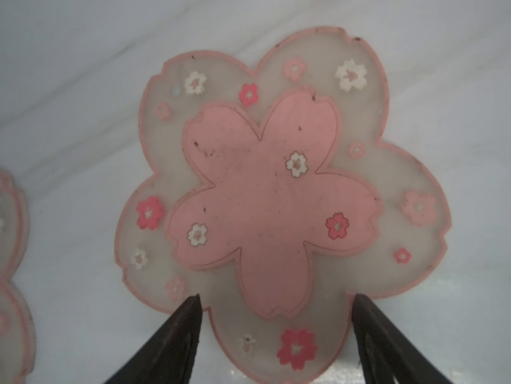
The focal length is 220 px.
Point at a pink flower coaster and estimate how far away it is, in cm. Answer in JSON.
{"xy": [282, 199], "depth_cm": 10.1}
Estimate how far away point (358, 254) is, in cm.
9.7
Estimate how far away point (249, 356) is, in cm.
10.1
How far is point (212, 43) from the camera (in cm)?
10.8
